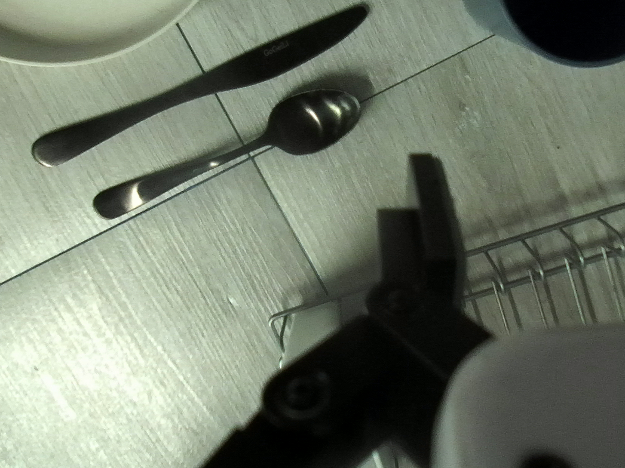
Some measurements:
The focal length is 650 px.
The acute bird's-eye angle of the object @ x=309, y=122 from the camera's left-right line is 20°.
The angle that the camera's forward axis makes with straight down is 18°.
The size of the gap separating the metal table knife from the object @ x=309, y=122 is 0.7 inches.
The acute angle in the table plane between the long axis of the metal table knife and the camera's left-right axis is 23°.
